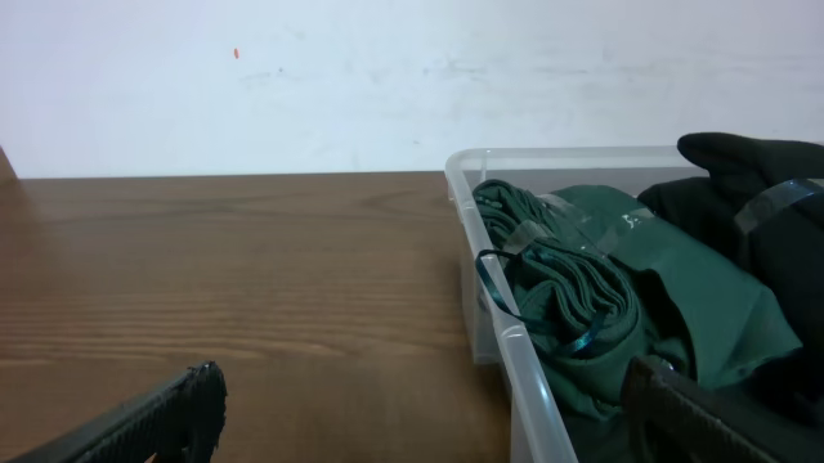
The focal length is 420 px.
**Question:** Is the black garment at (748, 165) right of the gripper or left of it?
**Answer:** Should be right.

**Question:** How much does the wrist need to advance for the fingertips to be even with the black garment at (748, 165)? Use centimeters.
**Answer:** Approx. 13.2 cm.

